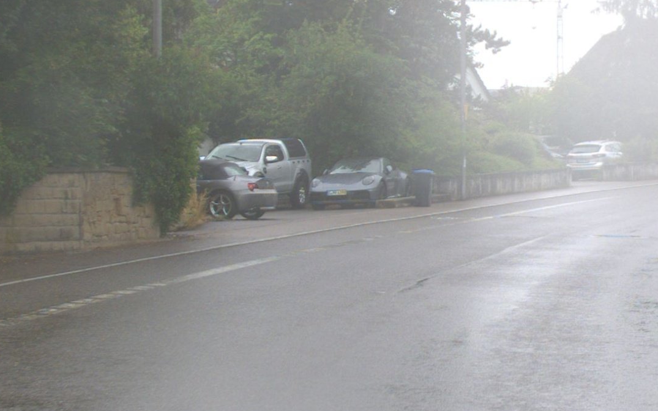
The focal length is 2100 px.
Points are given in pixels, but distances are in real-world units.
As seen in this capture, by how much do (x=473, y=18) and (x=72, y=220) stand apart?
50969 millimetres

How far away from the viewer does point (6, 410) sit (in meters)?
12.1

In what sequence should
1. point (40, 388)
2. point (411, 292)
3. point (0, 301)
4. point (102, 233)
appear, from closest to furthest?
point (40, 388)
point (0, 301)
point (411, 292)
point (102, 233)

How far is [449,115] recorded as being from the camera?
57.9 meters

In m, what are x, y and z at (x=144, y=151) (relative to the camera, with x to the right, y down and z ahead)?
(-2.81, -0.81, 32.02)

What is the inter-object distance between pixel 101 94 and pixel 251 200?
17551 mm

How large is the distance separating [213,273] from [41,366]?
35.6 feet

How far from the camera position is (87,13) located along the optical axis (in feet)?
94.7

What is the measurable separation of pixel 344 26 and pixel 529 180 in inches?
300

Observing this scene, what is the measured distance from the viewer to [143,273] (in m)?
24.9

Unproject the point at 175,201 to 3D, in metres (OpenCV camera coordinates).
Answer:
(-2.44, -0.07, 33.53)

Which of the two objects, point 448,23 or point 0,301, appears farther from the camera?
point 448,23

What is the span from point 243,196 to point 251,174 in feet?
1.83

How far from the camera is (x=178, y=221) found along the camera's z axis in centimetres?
3363

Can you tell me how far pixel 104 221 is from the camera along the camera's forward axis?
1196 inches

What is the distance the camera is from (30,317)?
18510 mm

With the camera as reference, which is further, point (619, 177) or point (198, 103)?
point (619, 177)

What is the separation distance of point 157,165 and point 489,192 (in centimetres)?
2752

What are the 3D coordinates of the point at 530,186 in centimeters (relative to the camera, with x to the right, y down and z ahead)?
(609, -56, 6329)

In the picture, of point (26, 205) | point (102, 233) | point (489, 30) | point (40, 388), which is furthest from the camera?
point (489, 30)

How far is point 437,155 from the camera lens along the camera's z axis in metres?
56.9

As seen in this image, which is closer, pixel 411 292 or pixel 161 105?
pixel 411 292

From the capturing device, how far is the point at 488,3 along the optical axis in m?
65.8
